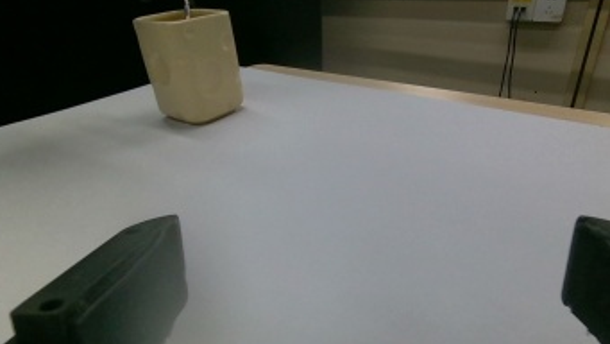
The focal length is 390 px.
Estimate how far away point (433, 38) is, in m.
1.492
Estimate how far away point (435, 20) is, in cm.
145.9
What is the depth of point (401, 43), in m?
1.577
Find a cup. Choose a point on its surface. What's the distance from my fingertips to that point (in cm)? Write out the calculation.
Where the fingertips would meet: at (367, 224), depth ~ 11.2 cm
Cup: at (190, 63), depth ~ 39.9 cm
Ahead = object depth - fingertip depth = 39.9 - 11.2 = 28.7 cm
Right of the fingertips ~ -16.0 cm
Down from the fingertips ~ -14.9 cm
Total distance = sqrt(ahead**2 + right**2 + down**2) = sqrt(28.7**2 + (-16.0)**2 + (-14.9)**2) = 36.1 cm
